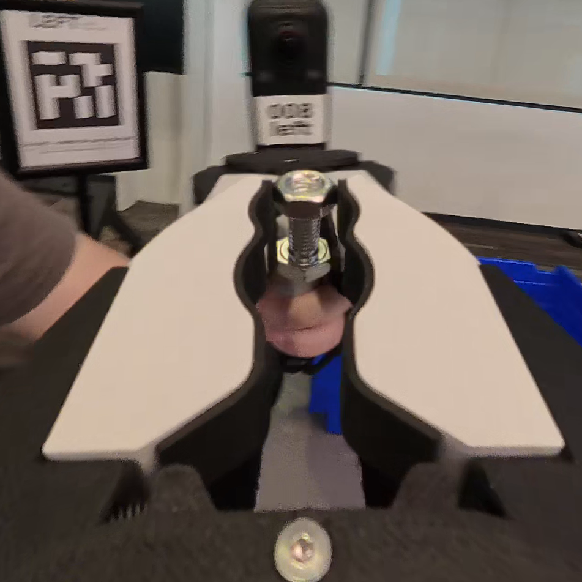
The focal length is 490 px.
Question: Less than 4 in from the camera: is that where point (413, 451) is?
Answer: yep

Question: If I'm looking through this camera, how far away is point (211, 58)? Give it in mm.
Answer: 2678 mm

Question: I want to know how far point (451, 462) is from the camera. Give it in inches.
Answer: 2.6 in

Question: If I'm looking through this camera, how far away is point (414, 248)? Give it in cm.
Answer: 9.8 cm

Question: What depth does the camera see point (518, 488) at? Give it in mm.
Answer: 64 mm

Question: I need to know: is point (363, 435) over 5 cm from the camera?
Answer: yep

